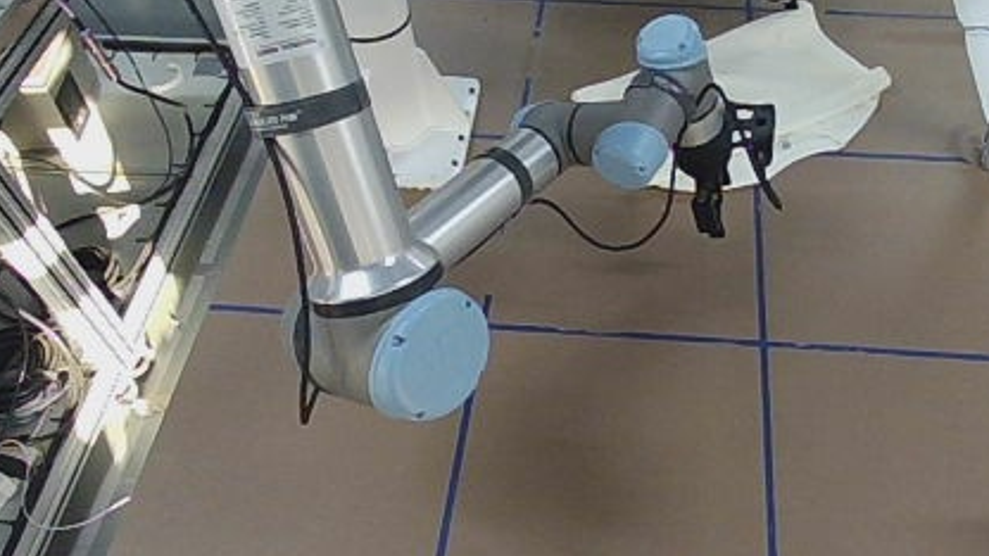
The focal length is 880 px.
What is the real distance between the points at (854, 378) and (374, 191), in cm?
74.9
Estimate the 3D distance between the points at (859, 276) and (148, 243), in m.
1.842
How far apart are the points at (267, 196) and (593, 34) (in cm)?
67.0
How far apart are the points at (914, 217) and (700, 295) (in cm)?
38.4
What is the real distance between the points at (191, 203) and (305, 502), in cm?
161.4
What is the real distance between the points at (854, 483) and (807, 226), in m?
0.444
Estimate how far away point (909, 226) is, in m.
1.366
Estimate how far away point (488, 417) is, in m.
1.166
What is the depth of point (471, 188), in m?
0.952
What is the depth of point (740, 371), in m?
1.212
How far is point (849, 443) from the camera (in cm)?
114.4
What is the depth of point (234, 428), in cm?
115.3
